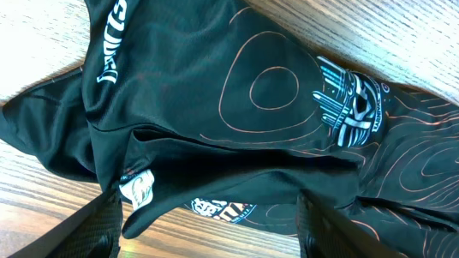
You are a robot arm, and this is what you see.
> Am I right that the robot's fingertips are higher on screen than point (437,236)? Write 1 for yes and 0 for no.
1
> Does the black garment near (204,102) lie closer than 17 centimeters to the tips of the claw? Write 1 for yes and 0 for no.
1
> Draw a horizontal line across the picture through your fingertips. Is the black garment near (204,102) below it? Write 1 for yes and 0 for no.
0
